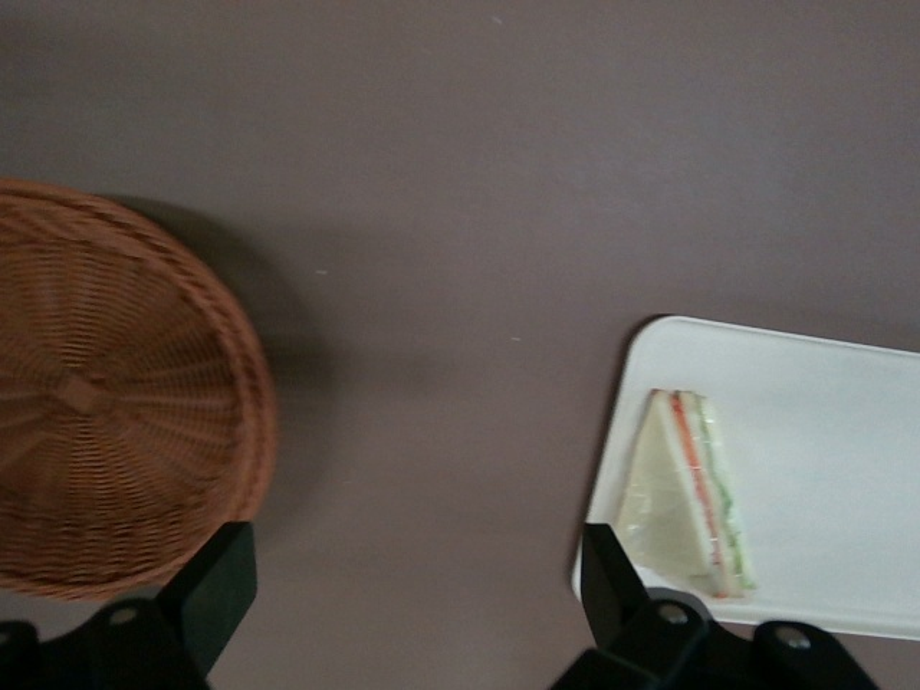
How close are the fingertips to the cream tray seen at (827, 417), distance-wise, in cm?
Straight-line range from the fingertips to the cream tray: 42.6cm.
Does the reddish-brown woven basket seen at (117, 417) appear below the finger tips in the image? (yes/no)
No.
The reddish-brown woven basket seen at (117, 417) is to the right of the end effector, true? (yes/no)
No.
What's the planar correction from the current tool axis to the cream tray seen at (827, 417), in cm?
In the gripper frame, pointing the fingers straight at the cream tray seen at (827, 417) calls for a shift of 31.2cm right and 4.9cm down.
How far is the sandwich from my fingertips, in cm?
Measured at the fingertips, my distance to the sandwich is 31.1cm.
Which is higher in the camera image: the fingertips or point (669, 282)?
In the camera image, point (669, 282) appears higher than the fingertips.
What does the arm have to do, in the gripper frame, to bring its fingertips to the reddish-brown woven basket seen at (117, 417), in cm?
The TCP reaches the reddish-brown woven basket seen at (117, 417) after a tool-frame translation of 24.0cm left, 3.5cm down and 24.0cm forward.
